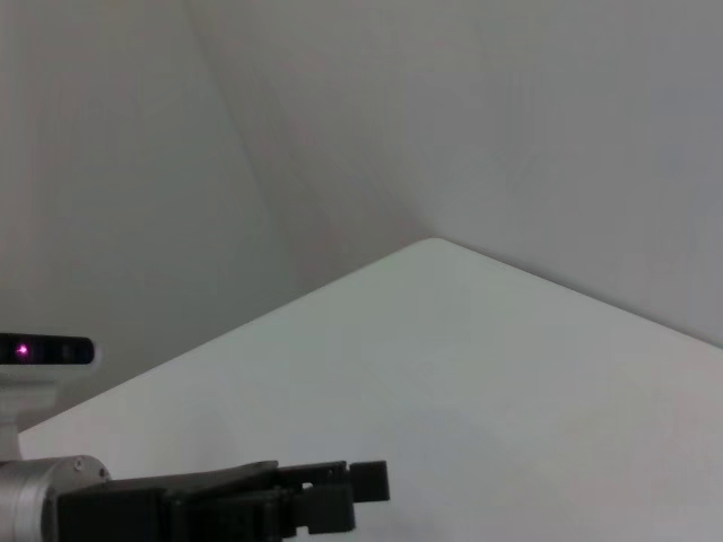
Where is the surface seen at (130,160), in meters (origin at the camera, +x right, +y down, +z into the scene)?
(-0.403, -0.189, 1.163)

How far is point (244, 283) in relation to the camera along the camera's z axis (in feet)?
4.434

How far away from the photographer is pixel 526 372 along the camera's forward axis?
1.711 feet

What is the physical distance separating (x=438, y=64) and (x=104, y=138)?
708mm

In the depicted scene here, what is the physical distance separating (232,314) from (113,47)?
0.529 m

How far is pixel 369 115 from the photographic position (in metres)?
0.807

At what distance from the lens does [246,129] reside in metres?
1.297

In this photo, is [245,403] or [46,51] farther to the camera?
[46,51]

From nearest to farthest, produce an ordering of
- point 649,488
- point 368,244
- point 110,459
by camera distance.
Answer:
point 649,488, point 110,459, point 368,244

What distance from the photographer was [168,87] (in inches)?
45.57

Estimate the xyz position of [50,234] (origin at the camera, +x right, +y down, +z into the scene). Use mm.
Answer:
(-523, -63, 1133)

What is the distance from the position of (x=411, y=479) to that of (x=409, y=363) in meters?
0.143

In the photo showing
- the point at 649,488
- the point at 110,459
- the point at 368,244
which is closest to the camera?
the point at 649,488

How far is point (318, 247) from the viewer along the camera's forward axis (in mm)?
1278

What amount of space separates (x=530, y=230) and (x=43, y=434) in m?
0.516

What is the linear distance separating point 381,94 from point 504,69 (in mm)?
232

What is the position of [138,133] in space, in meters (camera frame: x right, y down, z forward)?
(-0.387, -0.233, 1.156)

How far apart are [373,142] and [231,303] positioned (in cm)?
62.5

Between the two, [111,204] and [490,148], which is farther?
[111,204]

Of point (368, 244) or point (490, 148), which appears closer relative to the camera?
point (490, 148)

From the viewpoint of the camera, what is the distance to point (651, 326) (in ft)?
1.716

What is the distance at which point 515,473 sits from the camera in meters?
0.431

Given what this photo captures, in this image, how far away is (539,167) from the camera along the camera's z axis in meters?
0.567
